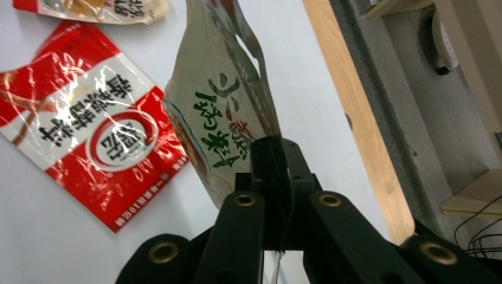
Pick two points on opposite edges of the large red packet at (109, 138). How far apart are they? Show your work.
Real size ~ 18.9 cm
Edges: (31, 62), (159, 188)
Apparent size = sqrt((159 - 31)**2 + (188 - 62)**2) = 180 px
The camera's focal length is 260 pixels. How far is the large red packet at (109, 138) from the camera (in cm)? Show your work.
Distance = focal length * real size / apparent size = 260 * 18.9 / 180 = 27.3 cm
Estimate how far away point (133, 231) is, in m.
0.30
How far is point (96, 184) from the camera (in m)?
0.28
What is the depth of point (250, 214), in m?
0.06
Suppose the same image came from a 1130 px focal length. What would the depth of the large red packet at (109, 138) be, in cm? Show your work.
Distance = focal length * real size / apparent size = 1130 * 18.9 / 180 = 118.7 cm
